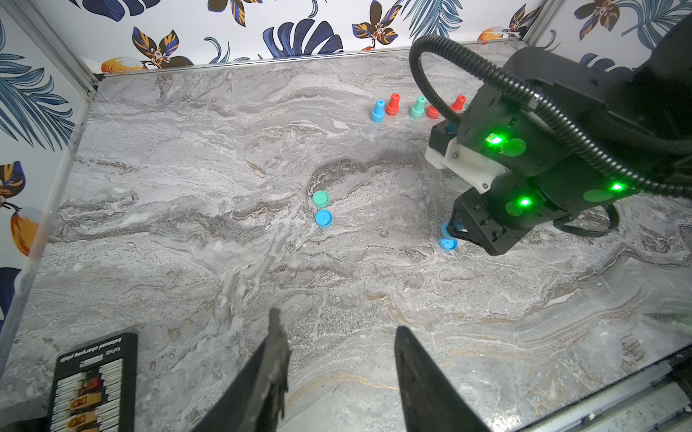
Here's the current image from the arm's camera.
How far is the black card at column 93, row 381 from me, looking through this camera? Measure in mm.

Somewhere near 251 mm.

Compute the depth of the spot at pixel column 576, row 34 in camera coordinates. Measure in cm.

Its depth is about 68.2 cm.

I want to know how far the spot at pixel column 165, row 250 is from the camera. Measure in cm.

Approximately 34.1 cm.

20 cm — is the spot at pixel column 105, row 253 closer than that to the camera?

nope

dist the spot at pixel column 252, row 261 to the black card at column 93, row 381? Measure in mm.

Roughly 187 mm in a straight line.

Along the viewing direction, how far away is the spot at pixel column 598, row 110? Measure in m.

I'd say 0.141 m.

